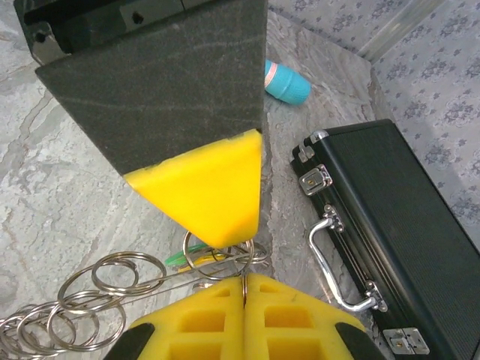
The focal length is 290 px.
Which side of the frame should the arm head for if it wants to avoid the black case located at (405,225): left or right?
left
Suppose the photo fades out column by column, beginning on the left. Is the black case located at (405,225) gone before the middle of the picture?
no
